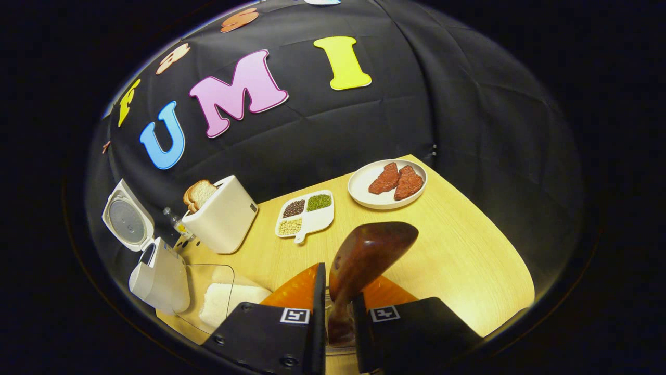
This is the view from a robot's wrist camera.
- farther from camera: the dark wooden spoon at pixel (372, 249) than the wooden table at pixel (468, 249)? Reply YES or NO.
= NO
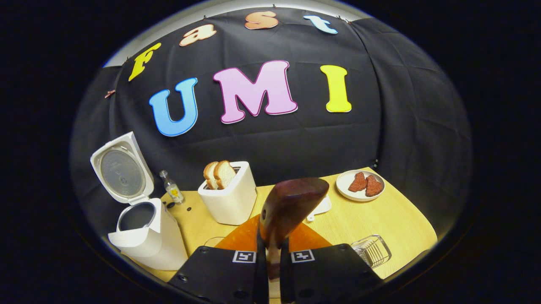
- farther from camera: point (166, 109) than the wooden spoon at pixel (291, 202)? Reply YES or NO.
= YES
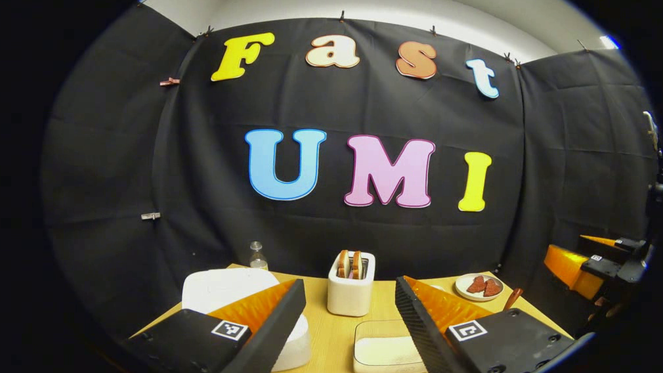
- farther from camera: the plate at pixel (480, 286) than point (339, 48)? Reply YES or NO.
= NO
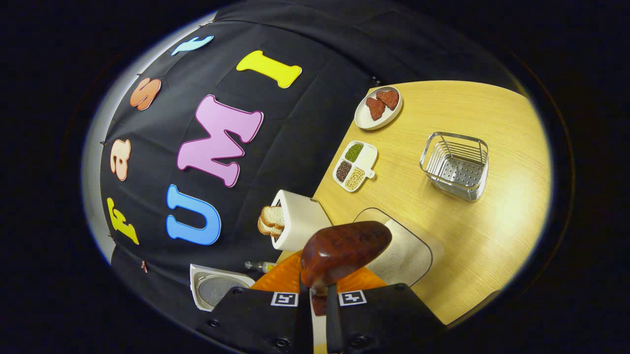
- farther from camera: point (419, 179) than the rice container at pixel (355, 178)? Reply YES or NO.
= NO
